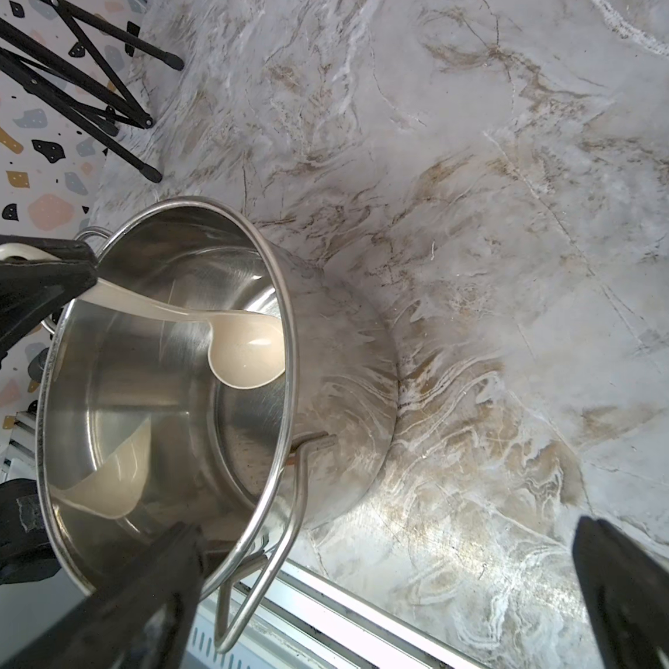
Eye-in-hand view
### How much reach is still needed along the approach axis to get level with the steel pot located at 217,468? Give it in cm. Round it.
24 centimetres.

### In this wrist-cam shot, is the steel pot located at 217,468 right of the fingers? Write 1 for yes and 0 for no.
0

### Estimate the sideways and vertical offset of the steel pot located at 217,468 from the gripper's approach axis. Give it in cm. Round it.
19 centimetres left and 24 centimetres down.

